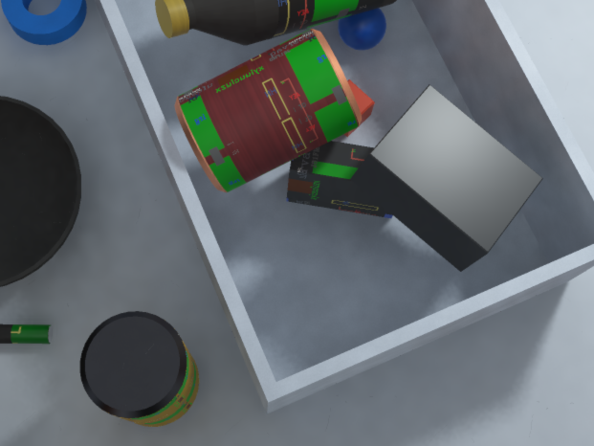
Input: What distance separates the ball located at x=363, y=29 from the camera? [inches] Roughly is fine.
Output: 27
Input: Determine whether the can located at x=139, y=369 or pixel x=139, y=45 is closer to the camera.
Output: can located at x=139, y=369
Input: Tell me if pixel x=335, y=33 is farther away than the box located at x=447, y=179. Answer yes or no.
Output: Yes
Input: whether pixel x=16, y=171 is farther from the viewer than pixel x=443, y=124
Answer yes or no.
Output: Yes
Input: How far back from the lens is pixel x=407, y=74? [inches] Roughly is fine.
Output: 28
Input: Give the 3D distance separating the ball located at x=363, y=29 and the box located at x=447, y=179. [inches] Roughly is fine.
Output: 7
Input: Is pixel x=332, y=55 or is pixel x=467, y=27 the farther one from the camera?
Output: pixel x=467, y=27
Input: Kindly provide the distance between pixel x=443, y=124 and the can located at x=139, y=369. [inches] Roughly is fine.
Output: 10
